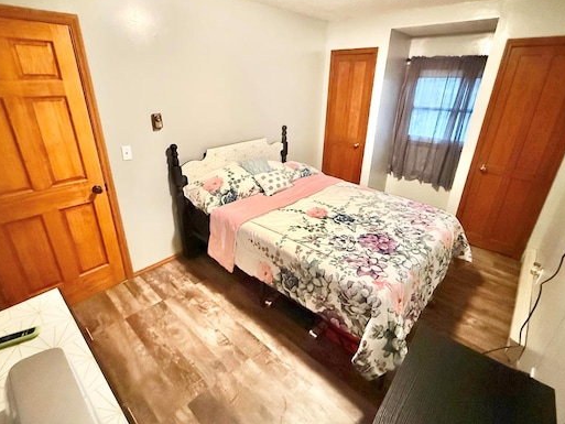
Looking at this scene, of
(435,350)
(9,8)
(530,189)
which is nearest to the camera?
(435,350)

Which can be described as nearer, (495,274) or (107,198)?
(107,198)

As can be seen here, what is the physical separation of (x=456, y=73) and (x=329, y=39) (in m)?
1.56

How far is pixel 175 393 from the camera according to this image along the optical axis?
1.55 m

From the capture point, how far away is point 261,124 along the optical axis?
2.99m

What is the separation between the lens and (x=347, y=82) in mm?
3313

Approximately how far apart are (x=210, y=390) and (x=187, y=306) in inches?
27.4

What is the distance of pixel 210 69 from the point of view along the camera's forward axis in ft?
7.62

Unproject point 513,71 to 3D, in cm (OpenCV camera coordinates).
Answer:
(209, -129, 234)

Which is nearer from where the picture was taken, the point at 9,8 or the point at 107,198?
the point at 9,8

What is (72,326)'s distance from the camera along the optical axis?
1.18 meters

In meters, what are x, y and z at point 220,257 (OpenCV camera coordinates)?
(-0.53, 0.37, 2.24)

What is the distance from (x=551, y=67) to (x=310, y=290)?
2756 mm

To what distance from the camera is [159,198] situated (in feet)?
7.74

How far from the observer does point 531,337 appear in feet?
5.29

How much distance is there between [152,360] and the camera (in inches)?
67.5

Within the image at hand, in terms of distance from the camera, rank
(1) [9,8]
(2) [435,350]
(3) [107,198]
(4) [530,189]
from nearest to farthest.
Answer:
(2) [435,350] → (1) [9,8] → (3) [107,198] → (4) [530,189]

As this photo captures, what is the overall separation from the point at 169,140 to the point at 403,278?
82.5 inches

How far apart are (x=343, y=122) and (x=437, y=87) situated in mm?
1148

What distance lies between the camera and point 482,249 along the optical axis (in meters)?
2.95

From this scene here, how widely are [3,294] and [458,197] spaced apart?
4060mm

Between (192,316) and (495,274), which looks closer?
(192,316)

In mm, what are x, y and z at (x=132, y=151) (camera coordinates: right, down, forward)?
(-1215, -497, 2057)
